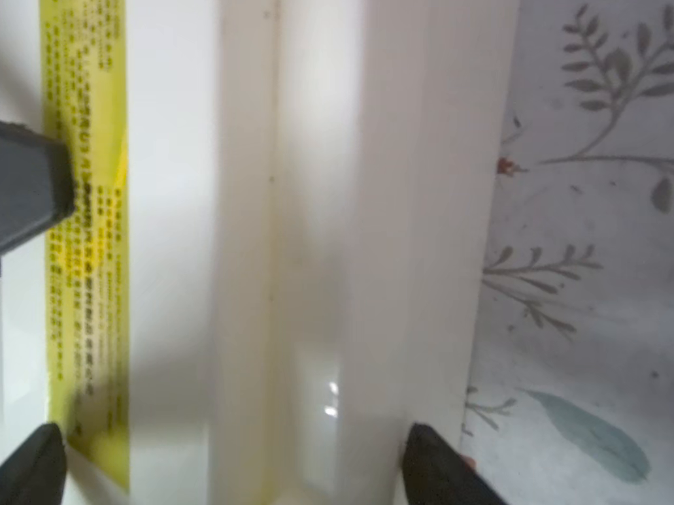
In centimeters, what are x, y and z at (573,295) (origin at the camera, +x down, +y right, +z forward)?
(0.9, 5.6, 12.7)

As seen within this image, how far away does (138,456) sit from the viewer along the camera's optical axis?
0.082m

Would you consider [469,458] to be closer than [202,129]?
No

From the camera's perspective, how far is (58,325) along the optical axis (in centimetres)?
9.2

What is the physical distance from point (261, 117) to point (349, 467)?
2.33 inches

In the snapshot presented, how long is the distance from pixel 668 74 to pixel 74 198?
0.131 metres

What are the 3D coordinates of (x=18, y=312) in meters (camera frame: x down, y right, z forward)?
(0.015, -0.083, 0.101)

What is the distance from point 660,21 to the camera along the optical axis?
0.363 ft

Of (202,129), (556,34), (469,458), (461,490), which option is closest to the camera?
(202,129)

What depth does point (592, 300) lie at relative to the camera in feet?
0.413

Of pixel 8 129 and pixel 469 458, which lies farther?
pixel 469 458

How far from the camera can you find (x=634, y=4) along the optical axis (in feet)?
0.367

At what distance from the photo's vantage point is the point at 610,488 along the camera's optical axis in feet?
0.430

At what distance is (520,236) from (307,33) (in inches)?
3.45

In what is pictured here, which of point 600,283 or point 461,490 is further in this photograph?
point 600,283

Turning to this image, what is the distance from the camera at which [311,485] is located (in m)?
0.083

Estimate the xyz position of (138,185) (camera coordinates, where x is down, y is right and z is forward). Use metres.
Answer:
(-0.011, -0.035, 0.072)

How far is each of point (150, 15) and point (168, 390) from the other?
61 millimetres

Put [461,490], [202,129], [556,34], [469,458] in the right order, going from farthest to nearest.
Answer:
[469,458]
[556,34]
[461,490]
[202,129]

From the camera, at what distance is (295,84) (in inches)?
2.65

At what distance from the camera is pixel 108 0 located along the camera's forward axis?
7.0 centimetres

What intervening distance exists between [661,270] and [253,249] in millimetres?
95

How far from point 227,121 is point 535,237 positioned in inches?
3.72
